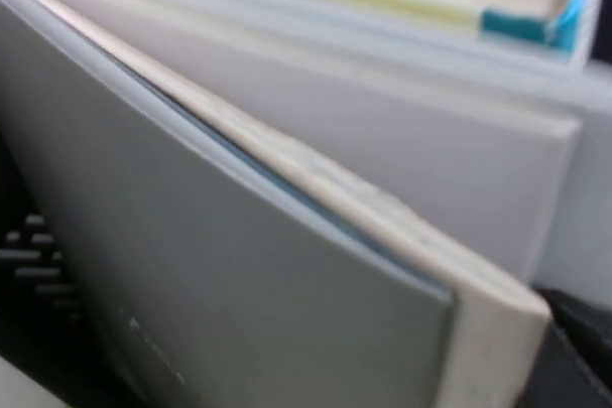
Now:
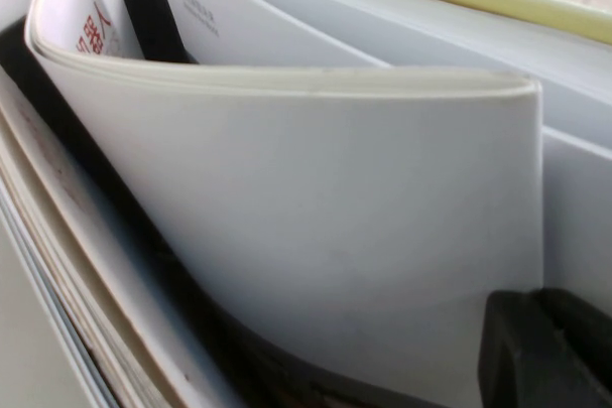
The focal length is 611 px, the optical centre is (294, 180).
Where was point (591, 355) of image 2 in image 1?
on the gripper
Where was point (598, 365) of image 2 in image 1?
on the gripper
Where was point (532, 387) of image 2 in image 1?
on the gripper
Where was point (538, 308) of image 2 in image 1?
on the gripper
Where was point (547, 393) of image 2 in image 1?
on the gripper
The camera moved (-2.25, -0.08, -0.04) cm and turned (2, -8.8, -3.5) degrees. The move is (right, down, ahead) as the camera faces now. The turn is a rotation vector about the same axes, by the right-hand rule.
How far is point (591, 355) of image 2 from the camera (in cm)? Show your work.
Same point in image 1: it moves with the camera, so can't triangulate
Estimated depth: about 9.0 cm
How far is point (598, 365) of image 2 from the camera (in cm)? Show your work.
Same point in image 1: it moves with the camera, so can't triangulate
Estimated depth: about 8.8 cm
